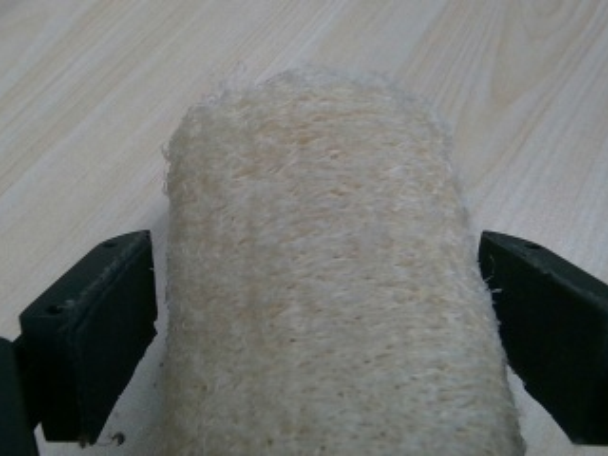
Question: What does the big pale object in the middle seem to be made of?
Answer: It seems to be made of coarse, tangled plant fibres, like a loofah.

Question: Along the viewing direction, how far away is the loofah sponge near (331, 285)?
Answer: 6.0 centimeters

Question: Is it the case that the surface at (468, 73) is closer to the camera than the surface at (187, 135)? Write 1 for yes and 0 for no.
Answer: 0

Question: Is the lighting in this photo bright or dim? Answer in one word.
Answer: Dim

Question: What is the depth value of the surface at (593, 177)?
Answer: 14.0 centimeters

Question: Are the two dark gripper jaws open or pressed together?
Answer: The jaws are open, with one on each side of the photo.

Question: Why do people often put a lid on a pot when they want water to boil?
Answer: A lid keeps heat in, so the water boils sooner.

